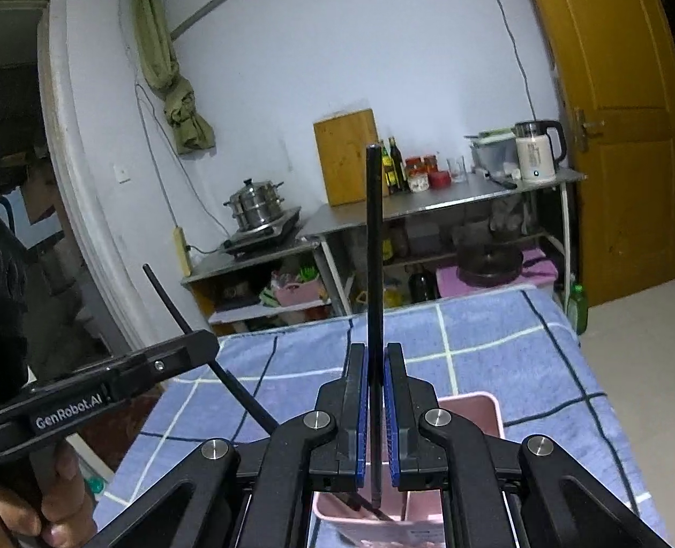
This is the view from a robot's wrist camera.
> What's the spatial distance between the point at x=294, y=45 and the pink holder at x=473, y=410? Answer in m. Roughly is fine. Digits only.
1.8
> Length of the straight line joining the point at x=519, y=257 and the point at x=415, y=273? Answer in m. Roughly is fine. Digits only.
0.6
> If I'm looking through this camera, how far away is the point at x=519, y=257? Answer in m. Roughly is fine. Digits only.
1.3
> Depth to the point at x=162, y=321, please. Answer in m. Roughly is fine. Digits only.
1.3
> Compute the norm of the vector from the point at x=606, y=116 to the point at x=505, y=118. Answer in m. Roughly is fine. Digits only.
0.5
> Pick the farther one: the point at x=415, y=273 or the pink holder at x=473, y=410.
point at x=415, y=273
